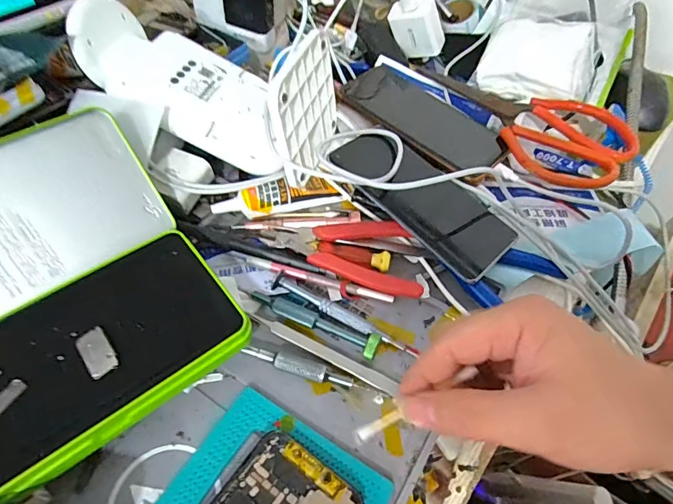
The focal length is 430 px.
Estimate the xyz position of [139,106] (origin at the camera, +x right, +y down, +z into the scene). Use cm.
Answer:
(-15.3, -11.3, 33.4)

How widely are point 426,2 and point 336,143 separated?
0.621 feet

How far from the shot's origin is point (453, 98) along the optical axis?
0.450 meters

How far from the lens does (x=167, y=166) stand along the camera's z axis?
0.354 metres

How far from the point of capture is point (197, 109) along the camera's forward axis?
0.348 m

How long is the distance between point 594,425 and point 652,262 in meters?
0.293

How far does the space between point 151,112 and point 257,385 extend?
224mm

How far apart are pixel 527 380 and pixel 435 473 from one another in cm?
10.3

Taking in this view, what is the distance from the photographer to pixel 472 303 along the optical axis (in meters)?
0.324

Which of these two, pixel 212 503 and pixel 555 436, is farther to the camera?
pixel 212 503

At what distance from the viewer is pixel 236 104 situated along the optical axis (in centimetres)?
36.2

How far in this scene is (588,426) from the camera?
17.9cm

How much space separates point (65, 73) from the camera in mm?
386

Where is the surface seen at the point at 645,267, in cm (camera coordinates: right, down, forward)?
(29.2, 1.5, 40.7)

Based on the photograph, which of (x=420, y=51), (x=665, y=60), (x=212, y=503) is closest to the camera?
(x=212, y=503)

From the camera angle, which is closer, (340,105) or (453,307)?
(453,307)

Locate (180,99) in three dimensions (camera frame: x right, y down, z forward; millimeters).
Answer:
(-126, -124, 347)

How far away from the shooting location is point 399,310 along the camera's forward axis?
32.6 centimetres

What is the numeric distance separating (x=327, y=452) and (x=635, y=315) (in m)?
0.392

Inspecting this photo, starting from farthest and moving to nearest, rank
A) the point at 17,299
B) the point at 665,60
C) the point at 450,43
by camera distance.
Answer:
the point at 665,60 → the point at 450,43 → the point at 17,299

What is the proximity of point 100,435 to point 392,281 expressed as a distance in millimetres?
210

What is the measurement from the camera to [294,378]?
29.0 cm

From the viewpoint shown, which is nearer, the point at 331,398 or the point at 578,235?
the point at 331,398
